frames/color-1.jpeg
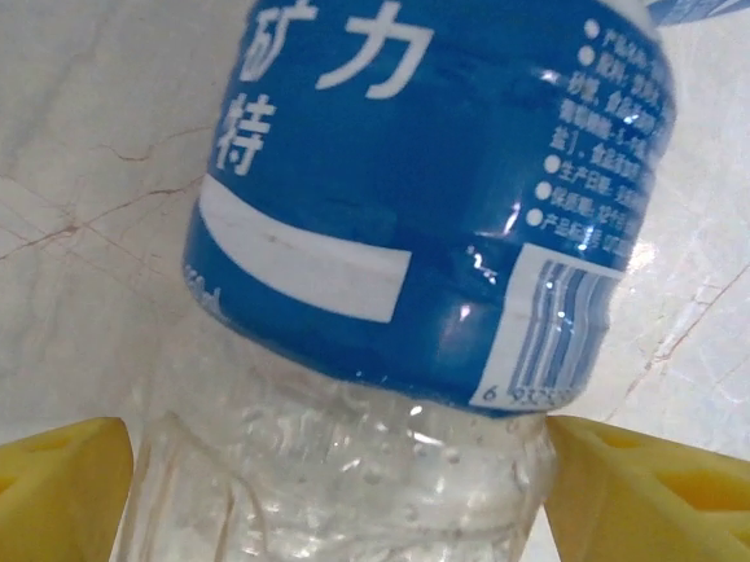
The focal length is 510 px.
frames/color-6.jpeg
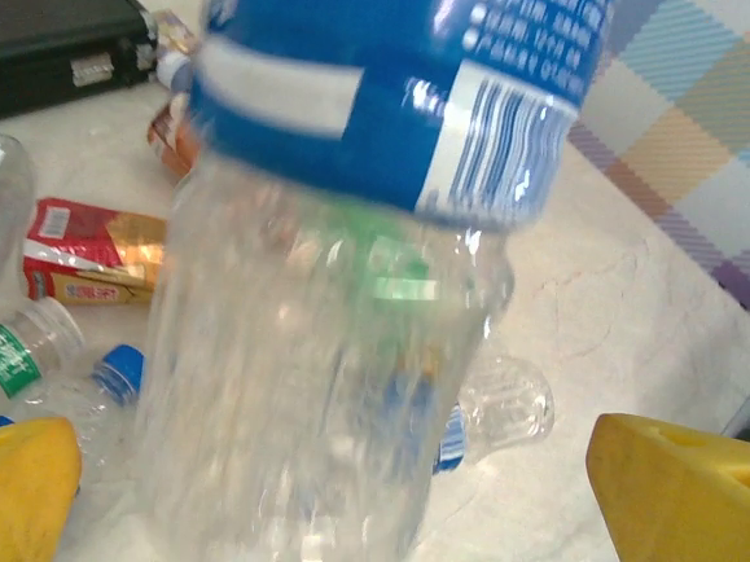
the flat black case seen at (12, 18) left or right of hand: Left
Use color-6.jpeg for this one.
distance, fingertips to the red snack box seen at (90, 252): 249 mm
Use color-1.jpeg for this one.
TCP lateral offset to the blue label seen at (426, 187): 9 mm to the right
